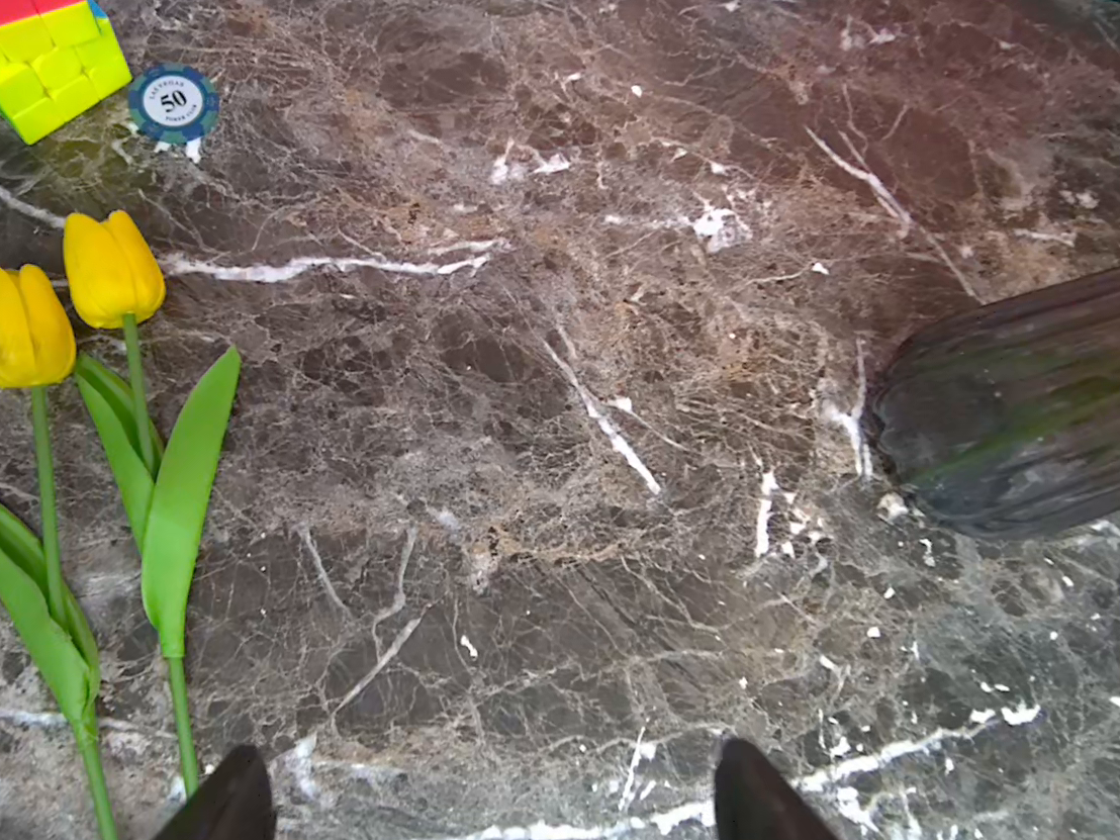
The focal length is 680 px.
<question>After a vertical flip (top swapped with bottom), which half of the image would the colour cube @ column 22, row 33 be in, right or left?</question>
<answer>Left.</answer>
<question>The poker chip @ column 171, row 96 would end up on which side, right or left, if the picture were turned through 360°?</question>
<answer>Left.</answer>
<question>Of the two upright gridlines in a rule-of-thirds overlay, which one, right or left, is more distant from the colour cube @ column 22, row 33?</question>
<answer>Right.</answer>
